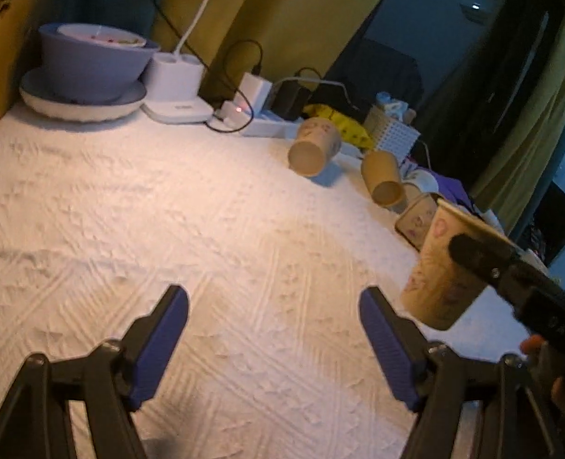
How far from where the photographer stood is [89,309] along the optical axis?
4.85 inches

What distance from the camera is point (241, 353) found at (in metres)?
0.154

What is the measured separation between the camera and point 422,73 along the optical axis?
0.748 metres

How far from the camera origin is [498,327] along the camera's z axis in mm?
323

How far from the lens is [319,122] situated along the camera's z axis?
1.309ft

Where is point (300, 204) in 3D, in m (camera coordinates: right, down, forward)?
(0.021, -0.028, 0.323)

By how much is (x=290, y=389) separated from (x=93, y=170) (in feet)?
0.736

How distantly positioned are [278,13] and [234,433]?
19.54 inches

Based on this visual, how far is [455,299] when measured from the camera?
0.166 m

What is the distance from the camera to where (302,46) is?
1.364ft

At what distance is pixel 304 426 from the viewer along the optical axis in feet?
0.437

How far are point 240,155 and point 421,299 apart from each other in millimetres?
268

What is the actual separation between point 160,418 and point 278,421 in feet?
0.206

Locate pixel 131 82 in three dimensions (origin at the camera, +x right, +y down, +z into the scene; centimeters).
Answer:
(-18.2, -17.7, 27.7)

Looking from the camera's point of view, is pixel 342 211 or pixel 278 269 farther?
pixel 342 211

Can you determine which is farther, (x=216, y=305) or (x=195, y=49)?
(x=195, y=49)

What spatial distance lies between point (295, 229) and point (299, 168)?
131 millimetres

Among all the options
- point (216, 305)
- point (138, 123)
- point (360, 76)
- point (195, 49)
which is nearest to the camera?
point (216, 305)

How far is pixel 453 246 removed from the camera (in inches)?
6.21

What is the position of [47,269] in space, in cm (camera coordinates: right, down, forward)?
(-13.4, 2.5, 12.2)

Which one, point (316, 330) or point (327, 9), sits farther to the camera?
point (327, 9)

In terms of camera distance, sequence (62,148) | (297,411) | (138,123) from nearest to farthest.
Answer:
(297,411)
(62,148)
(138,123)

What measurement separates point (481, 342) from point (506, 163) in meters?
1.005
